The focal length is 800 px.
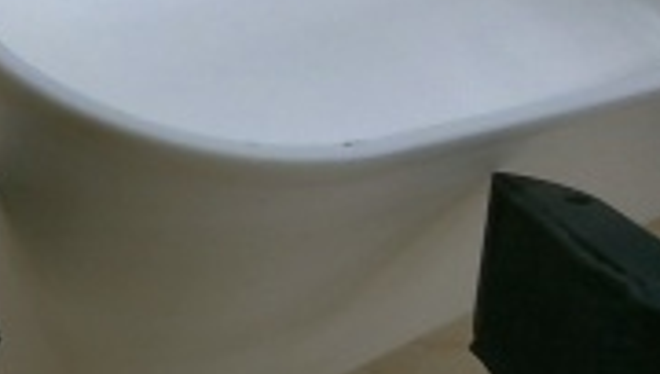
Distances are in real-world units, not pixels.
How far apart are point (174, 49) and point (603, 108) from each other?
5.75 inches

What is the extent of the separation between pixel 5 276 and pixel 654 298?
3.01 inches

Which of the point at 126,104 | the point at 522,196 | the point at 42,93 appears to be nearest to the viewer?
the point at 42,93

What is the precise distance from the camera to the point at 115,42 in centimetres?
22.0

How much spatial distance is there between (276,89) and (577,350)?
0.500 ft

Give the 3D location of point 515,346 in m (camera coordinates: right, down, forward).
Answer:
(0.020, 0.018, 0.097)

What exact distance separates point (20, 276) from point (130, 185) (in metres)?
0.032

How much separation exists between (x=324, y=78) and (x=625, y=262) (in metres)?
0.160

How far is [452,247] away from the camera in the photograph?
0.420 ft

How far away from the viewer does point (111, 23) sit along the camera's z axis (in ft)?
0.737

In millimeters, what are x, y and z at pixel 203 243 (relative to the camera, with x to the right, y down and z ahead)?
(-14, 6, 85)

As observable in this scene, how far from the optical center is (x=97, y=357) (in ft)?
0.352

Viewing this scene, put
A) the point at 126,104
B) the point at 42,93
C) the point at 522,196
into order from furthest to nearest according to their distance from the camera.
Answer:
the point at 126,104
the point at 522,196
the point at 42,93

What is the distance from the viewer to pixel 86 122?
0.236 ft

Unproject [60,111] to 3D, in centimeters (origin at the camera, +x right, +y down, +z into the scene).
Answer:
(-2.5, -0.7, 7.2)

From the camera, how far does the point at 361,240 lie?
0.322 feet

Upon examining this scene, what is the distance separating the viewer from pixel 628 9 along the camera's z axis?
305 millimetres

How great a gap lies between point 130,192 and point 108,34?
157 millimetres

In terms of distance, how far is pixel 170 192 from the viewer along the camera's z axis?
0.078 m

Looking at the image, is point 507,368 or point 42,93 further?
point 507,368

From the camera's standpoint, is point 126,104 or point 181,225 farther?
point 126,104

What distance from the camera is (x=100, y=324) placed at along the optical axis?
3.81 inches

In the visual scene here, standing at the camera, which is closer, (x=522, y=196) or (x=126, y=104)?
(x=522, y=196)
